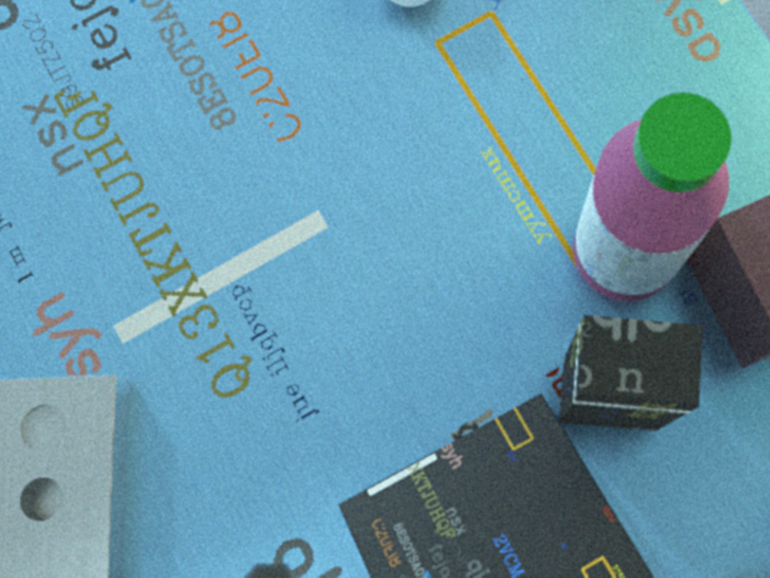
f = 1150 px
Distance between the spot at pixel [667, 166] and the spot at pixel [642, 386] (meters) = 0.08
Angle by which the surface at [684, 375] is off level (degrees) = 0
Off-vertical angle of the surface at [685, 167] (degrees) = 90
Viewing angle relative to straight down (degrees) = 13
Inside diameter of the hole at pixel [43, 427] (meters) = 0.02
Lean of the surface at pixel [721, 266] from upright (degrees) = 0
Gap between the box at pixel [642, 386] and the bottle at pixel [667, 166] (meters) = 0.03
